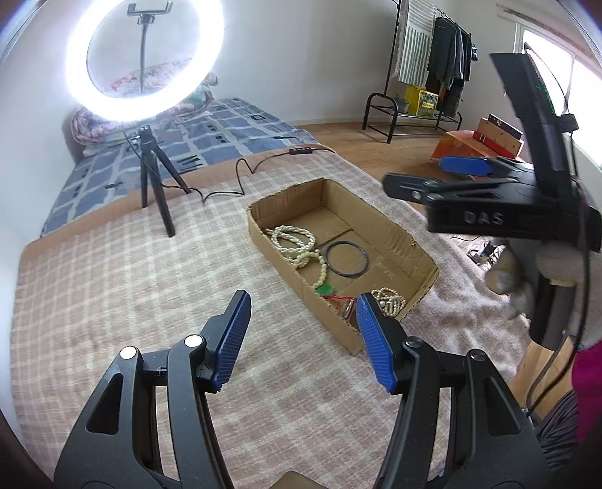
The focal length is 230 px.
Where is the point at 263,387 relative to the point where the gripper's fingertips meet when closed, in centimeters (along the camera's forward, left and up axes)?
(8.9, 4.3, -13.4)

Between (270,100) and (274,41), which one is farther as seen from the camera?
(270,100)

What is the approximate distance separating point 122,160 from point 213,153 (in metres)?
0.38

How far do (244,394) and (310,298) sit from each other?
5.51 inches

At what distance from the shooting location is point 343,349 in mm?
261

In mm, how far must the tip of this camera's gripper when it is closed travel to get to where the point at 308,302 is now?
164

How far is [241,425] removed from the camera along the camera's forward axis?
0.599 feet

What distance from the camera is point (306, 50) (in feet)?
4.38

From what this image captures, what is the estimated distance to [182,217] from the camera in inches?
16.14

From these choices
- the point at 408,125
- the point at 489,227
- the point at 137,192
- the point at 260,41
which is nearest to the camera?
the point at 489,227

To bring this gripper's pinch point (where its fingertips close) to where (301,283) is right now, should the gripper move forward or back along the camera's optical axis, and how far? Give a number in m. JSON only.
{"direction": "forward", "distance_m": 0.140}

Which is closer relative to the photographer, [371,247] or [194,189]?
[371,247]

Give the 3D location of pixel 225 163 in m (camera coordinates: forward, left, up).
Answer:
(0.568, 0.200, 0.196)

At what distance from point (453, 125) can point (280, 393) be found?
11.307 feet

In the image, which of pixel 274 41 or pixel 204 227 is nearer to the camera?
pixel 204 227

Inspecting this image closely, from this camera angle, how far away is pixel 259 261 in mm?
349

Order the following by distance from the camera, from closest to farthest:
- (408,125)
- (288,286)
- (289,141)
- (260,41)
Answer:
1. (288,286)
2. (289,141)
3. (260,41)
4. (408,125)

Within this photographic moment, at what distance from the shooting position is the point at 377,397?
0.21 metres

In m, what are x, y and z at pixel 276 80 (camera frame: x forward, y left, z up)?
(1.427, 0.186, 1.161)

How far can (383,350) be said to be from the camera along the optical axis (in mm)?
76

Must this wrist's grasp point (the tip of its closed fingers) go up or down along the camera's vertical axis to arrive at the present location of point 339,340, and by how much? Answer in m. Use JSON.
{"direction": "down", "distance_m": 0.091}

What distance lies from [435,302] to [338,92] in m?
1.99

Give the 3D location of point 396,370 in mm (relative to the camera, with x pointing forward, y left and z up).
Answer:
(66, -32, -46)

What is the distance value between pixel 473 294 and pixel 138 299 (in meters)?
0.55

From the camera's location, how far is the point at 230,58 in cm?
114.8

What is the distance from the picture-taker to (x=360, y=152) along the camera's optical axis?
4.915ft

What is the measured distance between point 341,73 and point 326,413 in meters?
2.15
